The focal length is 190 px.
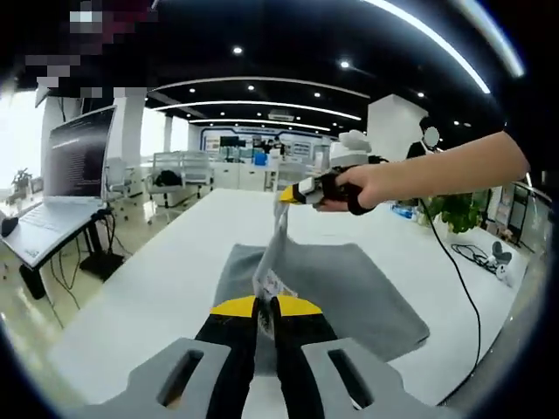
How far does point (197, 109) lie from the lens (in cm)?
500.3

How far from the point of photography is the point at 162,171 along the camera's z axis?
2.161 metres

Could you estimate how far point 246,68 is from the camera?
295.1cm

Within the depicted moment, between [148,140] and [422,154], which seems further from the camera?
[148,140]

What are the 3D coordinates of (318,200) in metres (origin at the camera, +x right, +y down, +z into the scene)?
(0.077, -0.021, 0.320)

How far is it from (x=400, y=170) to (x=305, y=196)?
17.1cm

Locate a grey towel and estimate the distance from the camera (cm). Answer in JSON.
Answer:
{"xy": [349, 288], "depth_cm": 33.5}

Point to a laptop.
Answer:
(61, 188)

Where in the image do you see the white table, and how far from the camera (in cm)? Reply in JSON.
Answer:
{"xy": [166, 288], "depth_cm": 28.0}

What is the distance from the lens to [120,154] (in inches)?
111.33

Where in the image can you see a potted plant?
(454, 209)

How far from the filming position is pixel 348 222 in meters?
0.752

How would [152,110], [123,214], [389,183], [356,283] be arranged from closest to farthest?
[389,183], [356,283], [123,214], [152,110]

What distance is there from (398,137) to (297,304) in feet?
12.489

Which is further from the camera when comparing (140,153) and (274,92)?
(274,92)

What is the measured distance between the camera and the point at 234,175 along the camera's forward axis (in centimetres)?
281.1

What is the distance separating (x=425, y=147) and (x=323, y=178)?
5.961 ft

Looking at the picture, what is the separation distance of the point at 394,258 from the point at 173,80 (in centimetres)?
506.2

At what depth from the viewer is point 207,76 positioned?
3174 mm

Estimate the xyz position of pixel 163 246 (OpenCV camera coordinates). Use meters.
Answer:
(-0.288, 0.089, 0.415)

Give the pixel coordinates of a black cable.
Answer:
(461, 279)

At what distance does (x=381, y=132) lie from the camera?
3.152m
